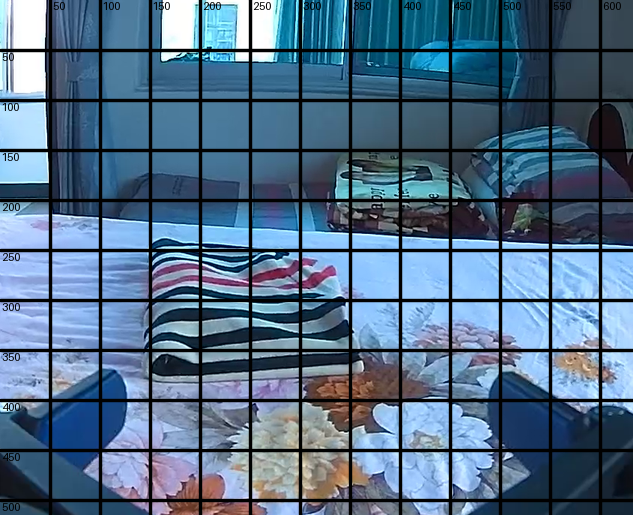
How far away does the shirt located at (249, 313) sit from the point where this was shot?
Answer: 0.37 m
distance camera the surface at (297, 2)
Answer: 2.23 m
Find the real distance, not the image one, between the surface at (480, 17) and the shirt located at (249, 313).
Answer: 2.39 m
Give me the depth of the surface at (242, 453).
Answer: 0.27 m
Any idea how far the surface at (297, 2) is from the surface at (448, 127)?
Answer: 0.84 m
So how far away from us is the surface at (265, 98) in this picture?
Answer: 2.19 m
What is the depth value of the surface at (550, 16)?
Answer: 2.10 m
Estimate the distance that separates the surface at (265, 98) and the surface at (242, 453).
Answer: 2.07 m
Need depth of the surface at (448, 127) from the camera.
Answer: 2.28 m
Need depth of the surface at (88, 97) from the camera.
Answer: 2.00 m
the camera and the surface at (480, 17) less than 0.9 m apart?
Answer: nope
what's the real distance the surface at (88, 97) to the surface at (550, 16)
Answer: 1.96 m
